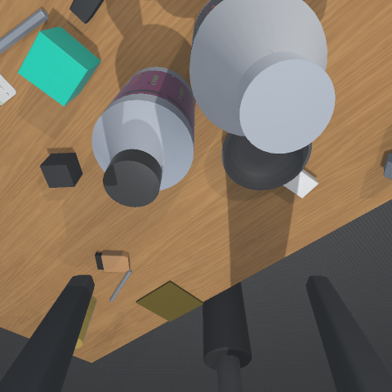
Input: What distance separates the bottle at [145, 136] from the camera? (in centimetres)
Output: Roughly 16.0 centimetres
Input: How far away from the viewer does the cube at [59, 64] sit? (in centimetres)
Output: Roughly 20.9 centimetres
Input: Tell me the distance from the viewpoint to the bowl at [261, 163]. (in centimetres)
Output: Roughly 29.2 centimetres
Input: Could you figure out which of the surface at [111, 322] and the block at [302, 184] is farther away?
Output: The surface at [111, 322]
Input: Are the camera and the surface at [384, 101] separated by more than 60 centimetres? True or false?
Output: False
